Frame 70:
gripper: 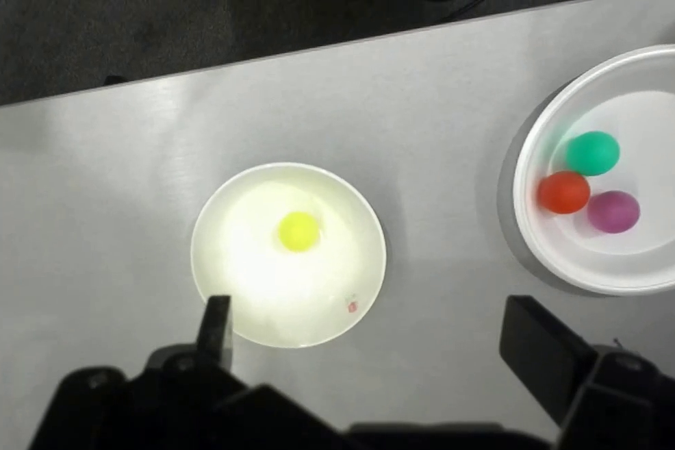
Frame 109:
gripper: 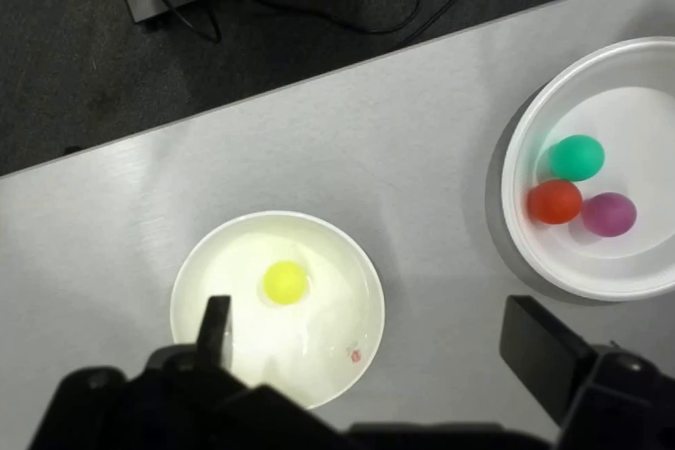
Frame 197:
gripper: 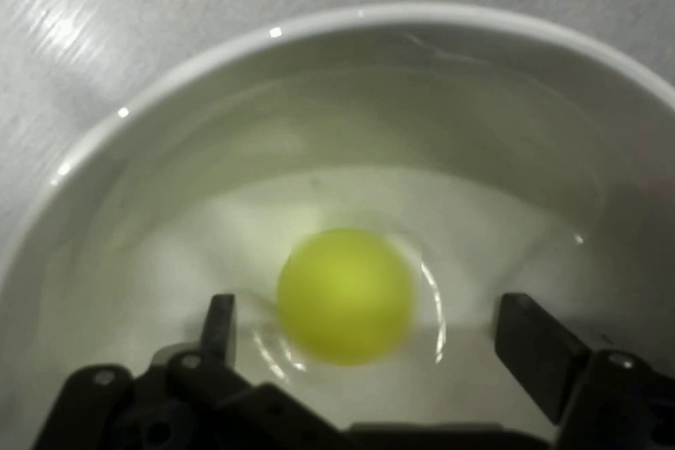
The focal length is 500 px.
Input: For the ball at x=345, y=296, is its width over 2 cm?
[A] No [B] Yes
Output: B
